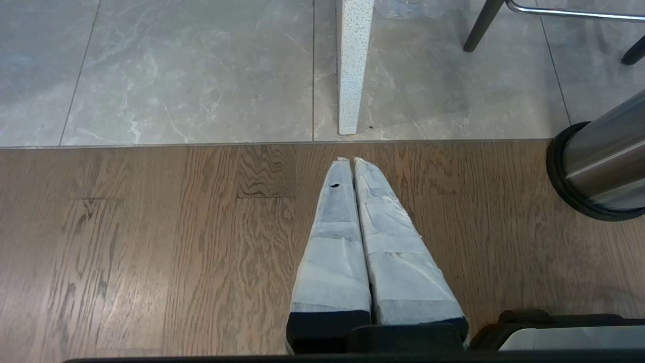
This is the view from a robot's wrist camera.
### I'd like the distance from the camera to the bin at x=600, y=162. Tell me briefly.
About 24.3 inches.

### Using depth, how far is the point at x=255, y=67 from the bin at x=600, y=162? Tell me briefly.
31.2 inches or so.

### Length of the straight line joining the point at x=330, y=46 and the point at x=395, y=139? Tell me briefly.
Estimated: 12.5 inches.

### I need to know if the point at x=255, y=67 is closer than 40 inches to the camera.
Yes

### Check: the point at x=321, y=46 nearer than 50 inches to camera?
Yes

